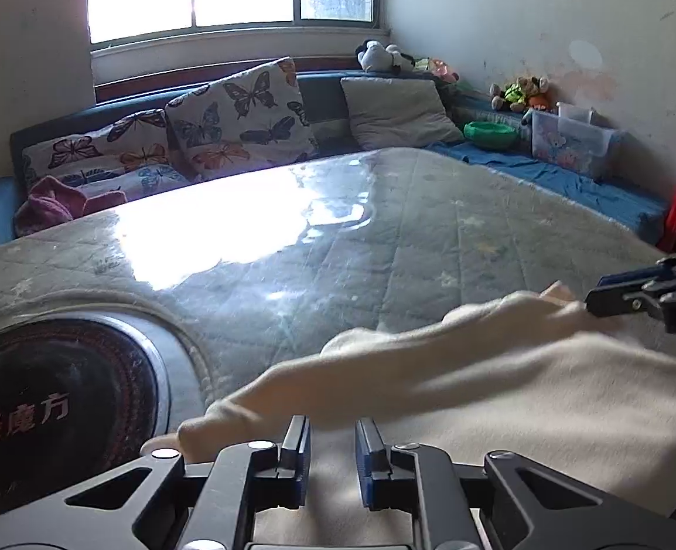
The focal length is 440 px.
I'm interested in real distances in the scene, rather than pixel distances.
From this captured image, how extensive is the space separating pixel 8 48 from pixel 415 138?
1935mm

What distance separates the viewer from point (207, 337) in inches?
10.31

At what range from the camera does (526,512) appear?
6.5cm

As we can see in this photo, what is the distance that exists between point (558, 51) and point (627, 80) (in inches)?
16.53

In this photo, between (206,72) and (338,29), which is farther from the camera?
(338,29)

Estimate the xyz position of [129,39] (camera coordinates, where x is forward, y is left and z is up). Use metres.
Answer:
(2.061, 1.187, 1.405)

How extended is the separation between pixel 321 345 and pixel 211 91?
1.71 meters

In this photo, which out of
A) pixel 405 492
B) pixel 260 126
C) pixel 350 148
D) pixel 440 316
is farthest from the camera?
pixel 350 148

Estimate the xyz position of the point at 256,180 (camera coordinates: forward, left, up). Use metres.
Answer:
(0.547, 0.103, 0.122)

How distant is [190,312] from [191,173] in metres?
1.52

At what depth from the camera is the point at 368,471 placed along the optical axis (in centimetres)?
10.6

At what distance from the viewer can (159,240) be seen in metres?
0.40

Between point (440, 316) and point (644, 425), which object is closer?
point (644, 425)

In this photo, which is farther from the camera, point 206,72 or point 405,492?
point 206,72

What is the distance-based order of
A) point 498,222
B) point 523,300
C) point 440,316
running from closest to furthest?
point 523,300
point 440,316
point 498,222

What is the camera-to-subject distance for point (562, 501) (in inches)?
2.85

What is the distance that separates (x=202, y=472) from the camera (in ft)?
0.30

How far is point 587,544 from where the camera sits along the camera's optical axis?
0.171 feet

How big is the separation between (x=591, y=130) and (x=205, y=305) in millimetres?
1953

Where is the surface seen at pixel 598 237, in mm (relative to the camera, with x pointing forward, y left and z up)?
(418, -286, 48)

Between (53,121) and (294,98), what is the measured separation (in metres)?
1.06

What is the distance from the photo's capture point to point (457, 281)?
0.33 meters

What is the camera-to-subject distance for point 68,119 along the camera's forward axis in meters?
1.45
